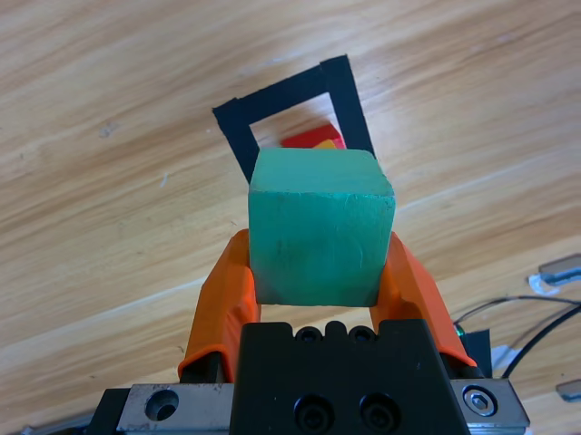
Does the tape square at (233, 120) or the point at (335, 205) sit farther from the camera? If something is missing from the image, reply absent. The tape square at (233, 120) is more distant.
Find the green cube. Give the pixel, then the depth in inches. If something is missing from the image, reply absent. (319, 227), 4.0in
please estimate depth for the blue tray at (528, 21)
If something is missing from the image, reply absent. absent
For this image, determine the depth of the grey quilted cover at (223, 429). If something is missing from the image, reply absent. absent
